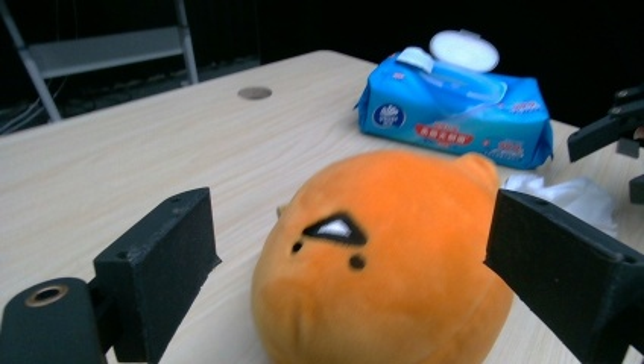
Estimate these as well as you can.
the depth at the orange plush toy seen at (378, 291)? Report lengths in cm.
11.5
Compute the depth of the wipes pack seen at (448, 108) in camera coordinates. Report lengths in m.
0.343
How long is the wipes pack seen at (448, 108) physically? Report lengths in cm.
18.8
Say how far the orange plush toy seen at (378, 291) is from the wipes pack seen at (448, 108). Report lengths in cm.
27.9
